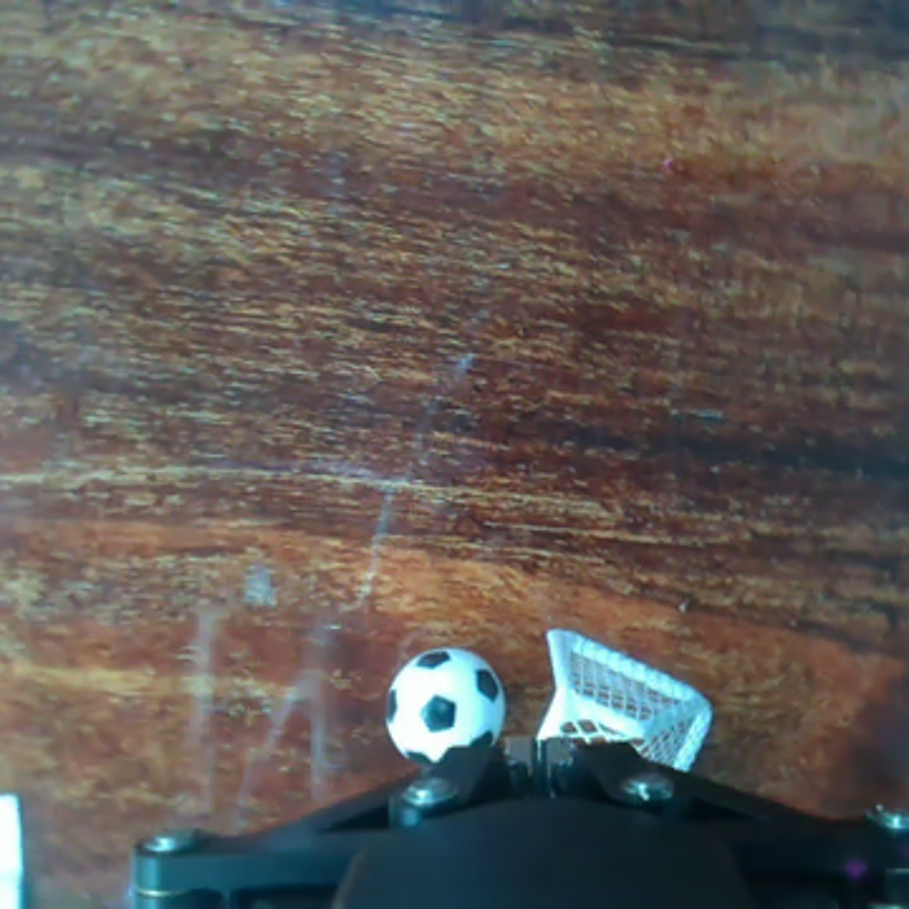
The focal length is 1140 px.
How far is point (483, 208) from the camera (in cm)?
35.2
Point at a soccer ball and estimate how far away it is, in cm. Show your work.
Location: (443, 705)
Opposite edges: (387, 720), (500, 684)
Size in pixels = sqrt((500 - 387)**2 + (720 - 684)**2) = 119 px
Real size ~ 3.5 cm
Distance from the camera = focal length * real size / size in pixels = 1140 * 3.5 / 119 = 33.5 cm
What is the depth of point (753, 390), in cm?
36.3
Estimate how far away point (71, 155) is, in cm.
34.2
